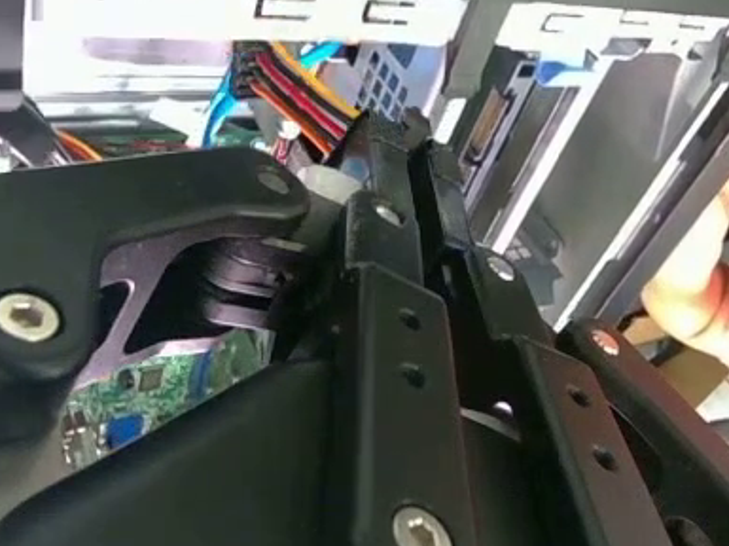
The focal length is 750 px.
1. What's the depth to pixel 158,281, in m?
0.101 m, roughly.
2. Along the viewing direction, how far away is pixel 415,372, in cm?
Pixel 415,372 sits about 8.8 cm away.
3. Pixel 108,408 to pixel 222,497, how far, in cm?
42.6 cm or so.
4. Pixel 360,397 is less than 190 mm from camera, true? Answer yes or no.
yes
